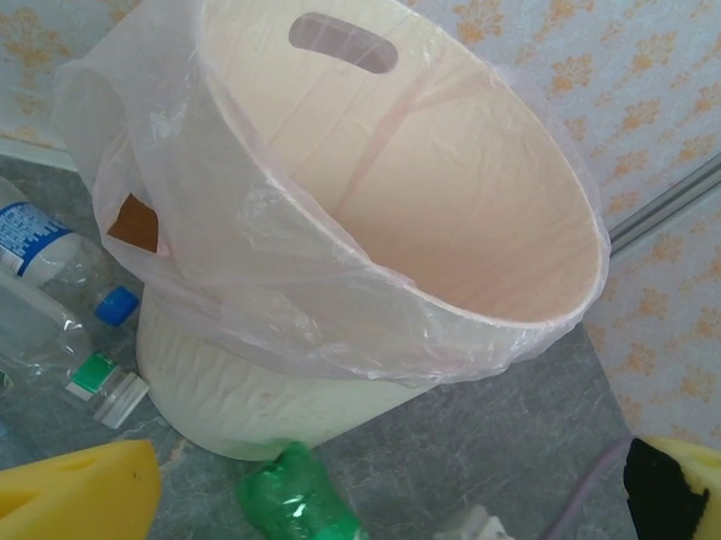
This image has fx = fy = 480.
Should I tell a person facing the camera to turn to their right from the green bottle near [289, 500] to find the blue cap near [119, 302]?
Yes
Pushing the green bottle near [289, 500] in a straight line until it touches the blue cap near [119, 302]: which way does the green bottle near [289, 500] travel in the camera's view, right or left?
Left
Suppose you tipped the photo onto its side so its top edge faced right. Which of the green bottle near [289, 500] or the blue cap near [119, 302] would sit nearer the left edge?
The green bottle
